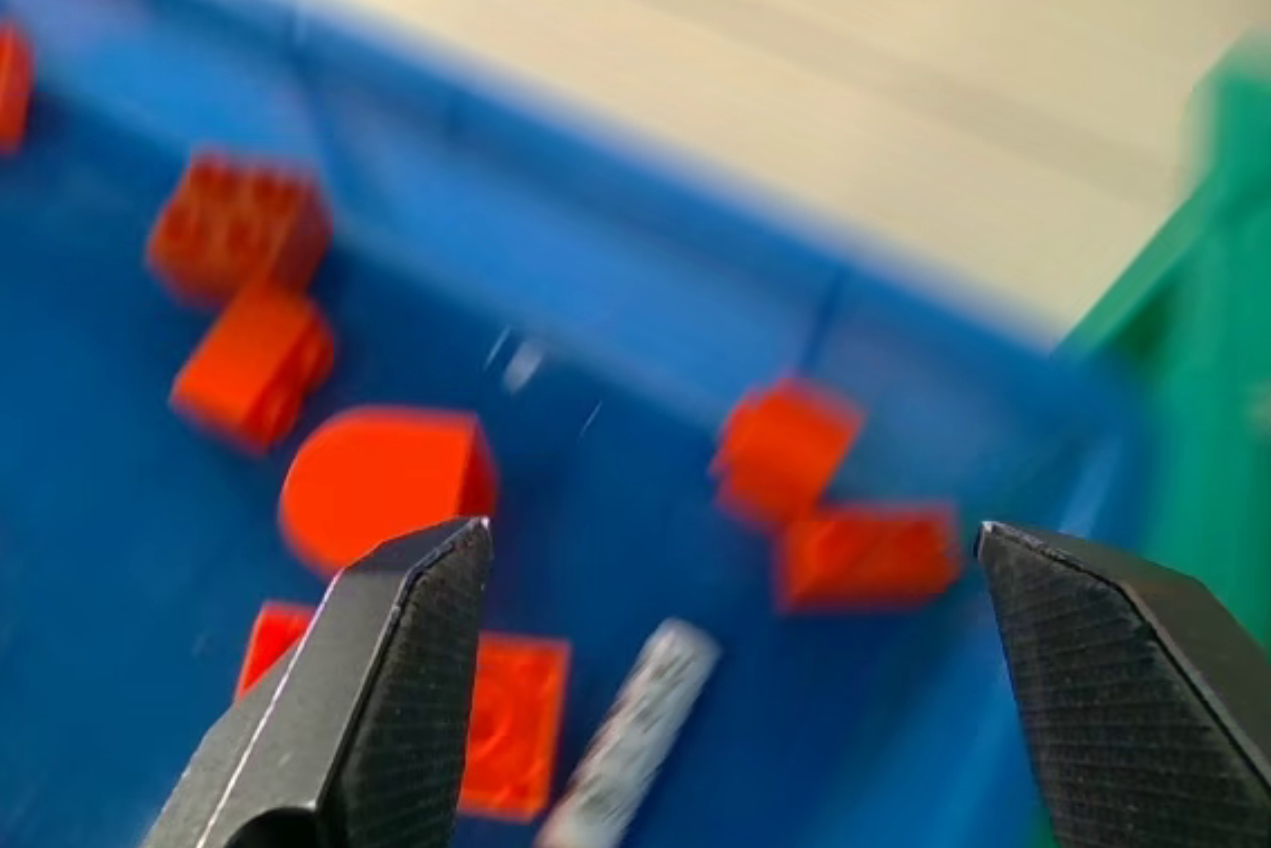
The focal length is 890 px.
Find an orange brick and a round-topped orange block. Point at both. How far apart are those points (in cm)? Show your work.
Orange brick: pixel (265, 352), depth ≈ 20.2 cm
Round-topped orange block: pixel (379, 475), depth ≈ 17.8 cm
Offset across the image ≈ 4.3 cm
Depth offset = 20.2 − 17.8 = 2.4 cm
Distance = √(offset across the image² + depth offset²) = √(4.3² + 2.4²) = 4.9 cm
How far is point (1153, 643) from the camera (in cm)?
7.0
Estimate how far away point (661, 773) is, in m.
0.182
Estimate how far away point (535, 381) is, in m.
0.210
